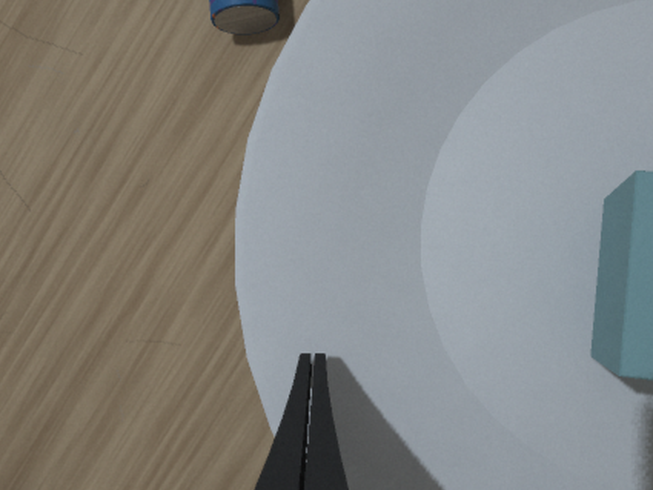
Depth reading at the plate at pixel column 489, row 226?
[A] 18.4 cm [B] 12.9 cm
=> A
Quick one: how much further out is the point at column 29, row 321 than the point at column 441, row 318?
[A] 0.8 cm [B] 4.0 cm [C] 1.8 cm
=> B
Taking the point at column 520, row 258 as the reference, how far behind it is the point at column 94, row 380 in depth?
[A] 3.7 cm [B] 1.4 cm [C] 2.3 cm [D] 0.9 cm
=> A
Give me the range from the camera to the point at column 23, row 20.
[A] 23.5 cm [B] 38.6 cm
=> A
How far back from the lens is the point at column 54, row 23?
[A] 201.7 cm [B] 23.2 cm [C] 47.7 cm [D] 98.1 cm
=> B
